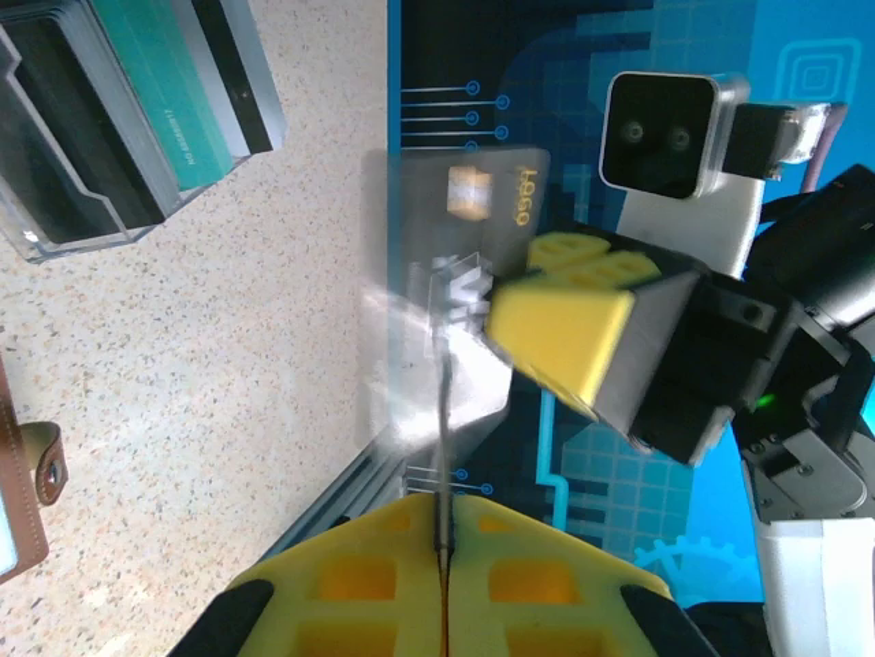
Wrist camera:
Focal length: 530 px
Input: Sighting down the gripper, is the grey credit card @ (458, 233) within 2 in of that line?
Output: yes
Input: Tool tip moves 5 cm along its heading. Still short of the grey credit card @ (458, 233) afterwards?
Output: yes
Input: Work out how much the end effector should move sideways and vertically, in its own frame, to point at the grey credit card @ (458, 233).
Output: right 0.1 in and up 1.2 in
